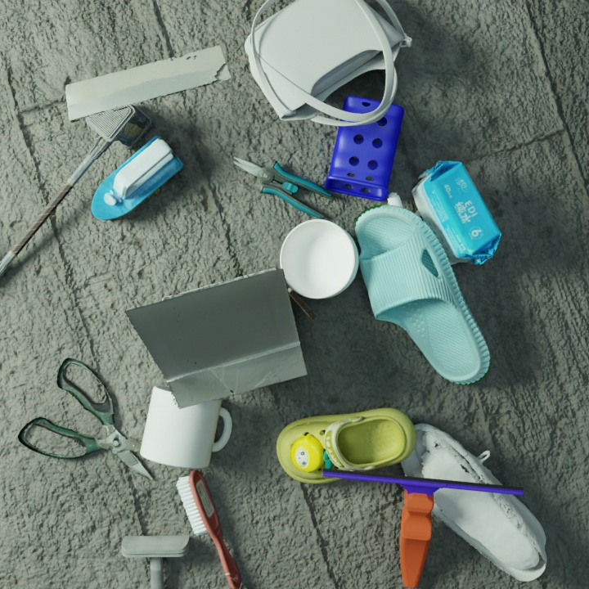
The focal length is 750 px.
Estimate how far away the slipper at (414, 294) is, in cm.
99.3
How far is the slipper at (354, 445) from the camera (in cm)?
98.5
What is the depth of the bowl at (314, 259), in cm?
100.9
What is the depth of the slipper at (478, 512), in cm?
100.2
